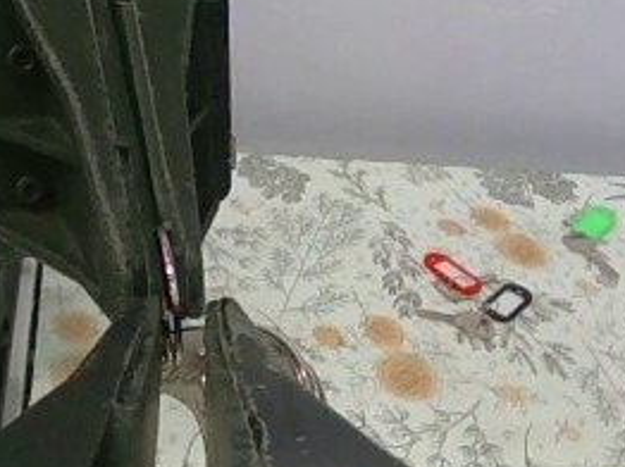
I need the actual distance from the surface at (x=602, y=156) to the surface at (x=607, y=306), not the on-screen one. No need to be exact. around 265 millimetres
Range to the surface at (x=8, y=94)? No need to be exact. around 199 millimetres
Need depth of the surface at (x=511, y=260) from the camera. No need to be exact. around 722 millimetres
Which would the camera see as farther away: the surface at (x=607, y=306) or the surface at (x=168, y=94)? the surface at (x=607, y=306)
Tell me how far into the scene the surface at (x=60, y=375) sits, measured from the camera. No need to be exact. around 544 millimetres
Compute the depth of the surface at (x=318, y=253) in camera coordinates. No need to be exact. around 685 millimetres
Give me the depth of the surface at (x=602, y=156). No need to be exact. around 927 millimetres
